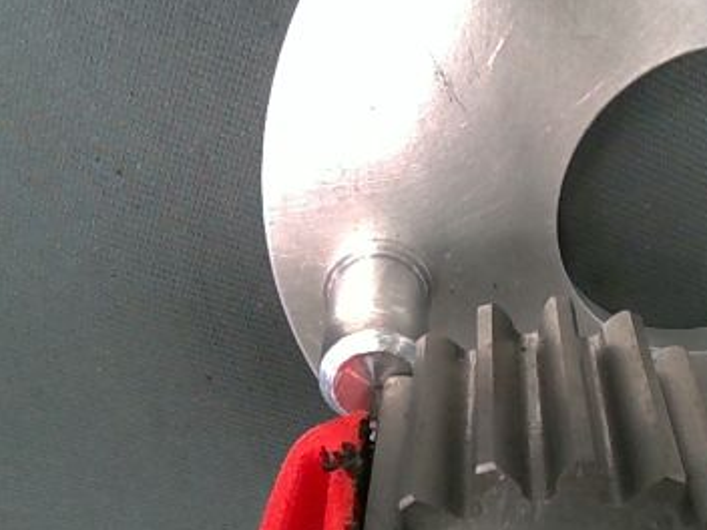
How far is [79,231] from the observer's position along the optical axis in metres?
0.132

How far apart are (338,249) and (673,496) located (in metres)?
0.066

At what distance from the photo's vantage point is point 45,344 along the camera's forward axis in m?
0.142

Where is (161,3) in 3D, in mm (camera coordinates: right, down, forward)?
(-27, -38, 116)

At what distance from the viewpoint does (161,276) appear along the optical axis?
0.135m

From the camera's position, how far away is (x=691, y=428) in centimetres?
7.8

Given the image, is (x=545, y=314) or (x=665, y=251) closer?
(x=545, y=314)

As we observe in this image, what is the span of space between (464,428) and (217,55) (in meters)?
0.069

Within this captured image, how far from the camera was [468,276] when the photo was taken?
12.3cm

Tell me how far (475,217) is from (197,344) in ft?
0.177

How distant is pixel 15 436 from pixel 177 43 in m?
0.079

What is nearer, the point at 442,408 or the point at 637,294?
the point at 442,408

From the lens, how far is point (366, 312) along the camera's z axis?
0.113m

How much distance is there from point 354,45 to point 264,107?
0.021 m

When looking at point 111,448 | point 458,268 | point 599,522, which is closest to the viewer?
point 599,522

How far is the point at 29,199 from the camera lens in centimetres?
13.0

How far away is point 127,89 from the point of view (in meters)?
0.122

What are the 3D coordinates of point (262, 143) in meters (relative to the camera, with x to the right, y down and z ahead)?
(-0.014, -0.019, 0.125)

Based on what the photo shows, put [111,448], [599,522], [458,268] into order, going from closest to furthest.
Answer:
[599,522]
[458,268]
[111,448]

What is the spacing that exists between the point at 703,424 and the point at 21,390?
4.57 inches

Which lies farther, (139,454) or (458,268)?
(139,454)

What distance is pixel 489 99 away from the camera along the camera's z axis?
0.362ft

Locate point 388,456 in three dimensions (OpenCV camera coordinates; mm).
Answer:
(4, 20, 82)
